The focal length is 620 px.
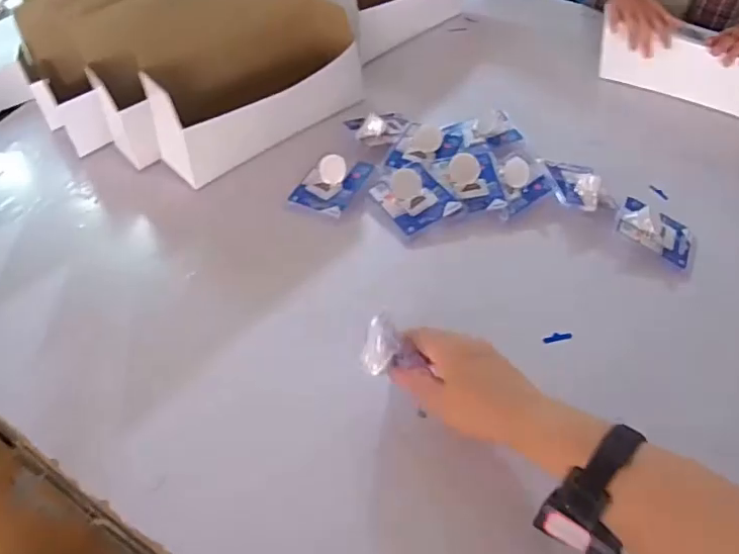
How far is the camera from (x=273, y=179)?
75.7 cm

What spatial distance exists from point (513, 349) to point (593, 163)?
303 mm

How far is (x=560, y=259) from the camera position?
2.089 ft

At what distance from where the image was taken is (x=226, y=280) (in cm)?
66.2

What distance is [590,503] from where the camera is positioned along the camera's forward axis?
1.193 ft

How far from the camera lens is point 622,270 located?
2.048 feet

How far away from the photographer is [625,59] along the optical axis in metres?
0.833

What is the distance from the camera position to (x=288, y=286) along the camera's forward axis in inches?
25.54

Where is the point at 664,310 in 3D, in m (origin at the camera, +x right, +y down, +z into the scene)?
(0.303, 0.024, 0.585)

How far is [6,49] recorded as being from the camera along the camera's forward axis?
1021mm

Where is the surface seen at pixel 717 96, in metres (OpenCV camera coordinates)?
(0.526, -0.291, 0.809)

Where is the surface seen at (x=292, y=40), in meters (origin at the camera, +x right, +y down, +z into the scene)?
(-0.098, -0.328, 0.807)

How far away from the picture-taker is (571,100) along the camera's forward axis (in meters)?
0.844

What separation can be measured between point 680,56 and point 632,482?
709 mm
